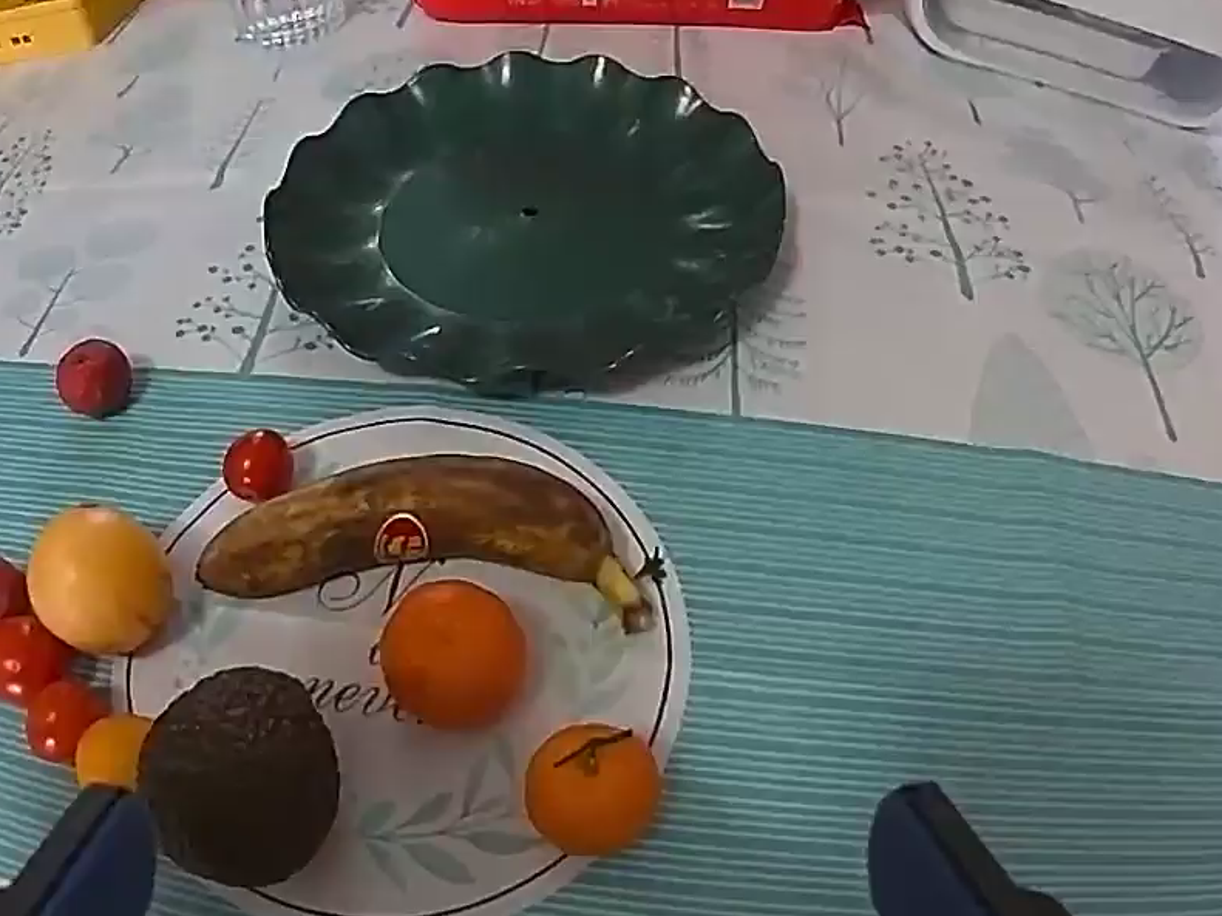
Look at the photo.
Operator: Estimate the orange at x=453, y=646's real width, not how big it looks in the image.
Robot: About 4.6 centimetres across.
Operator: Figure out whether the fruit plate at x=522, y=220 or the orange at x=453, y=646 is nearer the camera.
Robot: The orange is closer to the camera.
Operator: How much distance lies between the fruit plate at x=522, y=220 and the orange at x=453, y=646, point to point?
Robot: Close to 23.3 centimetres.
